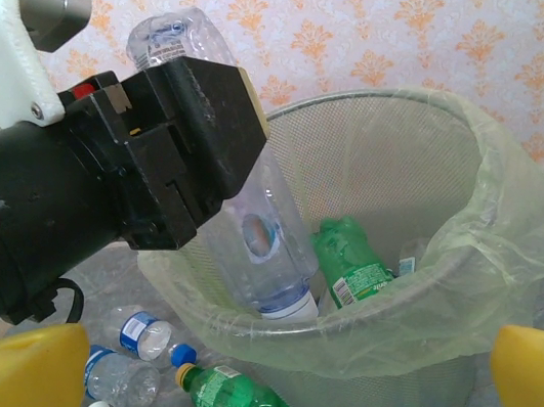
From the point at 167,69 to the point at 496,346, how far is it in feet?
0.457

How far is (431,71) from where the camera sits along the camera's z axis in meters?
0.541

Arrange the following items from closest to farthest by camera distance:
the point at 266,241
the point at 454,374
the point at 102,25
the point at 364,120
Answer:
the point at 266,241, the point at 454,374, the point at 364,120, the point at 102,25

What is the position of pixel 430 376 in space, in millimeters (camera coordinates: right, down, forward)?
(121, 132, 300)

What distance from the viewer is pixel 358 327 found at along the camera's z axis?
0.208 metres

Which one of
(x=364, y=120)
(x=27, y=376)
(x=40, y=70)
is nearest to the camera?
(x=27, y=376)

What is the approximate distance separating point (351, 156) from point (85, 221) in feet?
1.061

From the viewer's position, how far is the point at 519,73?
52.0 centimetres

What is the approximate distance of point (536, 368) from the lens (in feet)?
0.251

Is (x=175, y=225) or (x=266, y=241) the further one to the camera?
(x=266, y=241)

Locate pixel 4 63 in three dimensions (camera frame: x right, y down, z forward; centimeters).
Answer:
(-9.1, -4.8, 13.8)

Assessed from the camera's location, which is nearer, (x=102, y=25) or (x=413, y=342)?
(x=413, y=342)

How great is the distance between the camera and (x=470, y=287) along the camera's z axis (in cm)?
20.5

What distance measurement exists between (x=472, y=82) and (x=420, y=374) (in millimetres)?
424

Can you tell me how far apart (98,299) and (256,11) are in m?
0.564

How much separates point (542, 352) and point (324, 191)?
15.13 inches

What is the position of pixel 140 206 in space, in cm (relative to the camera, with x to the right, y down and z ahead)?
(-4.7, 0.1, 14.5)

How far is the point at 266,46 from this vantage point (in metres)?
0.561

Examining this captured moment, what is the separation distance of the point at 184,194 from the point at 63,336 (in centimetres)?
7.4

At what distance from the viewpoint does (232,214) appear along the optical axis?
0.746 feet

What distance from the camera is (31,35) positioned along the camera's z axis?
0.150 m

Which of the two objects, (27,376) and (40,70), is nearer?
(27,376)

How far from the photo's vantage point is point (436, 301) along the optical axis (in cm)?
20.5
